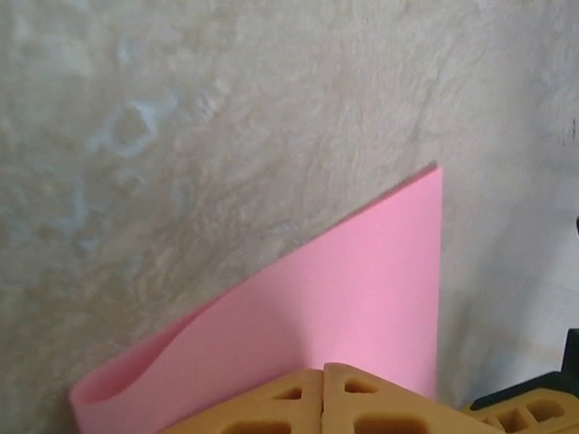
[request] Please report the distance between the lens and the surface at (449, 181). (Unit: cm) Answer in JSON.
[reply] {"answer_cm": 12.8}
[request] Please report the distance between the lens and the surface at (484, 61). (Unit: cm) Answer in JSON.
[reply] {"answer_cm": 13.0}
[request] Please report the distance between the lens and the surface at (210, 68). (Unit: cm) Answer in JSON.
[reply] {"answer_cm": 6.6}
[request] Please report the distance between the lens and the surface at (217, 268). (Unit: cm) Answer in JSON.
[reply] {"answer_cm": 7.4}
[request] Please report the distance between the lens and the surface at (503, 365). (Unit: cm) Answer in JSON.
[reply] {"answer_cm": 20.4}
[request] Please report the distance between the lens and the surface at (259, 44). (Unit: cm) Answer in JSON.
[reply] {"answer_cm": 7.1}
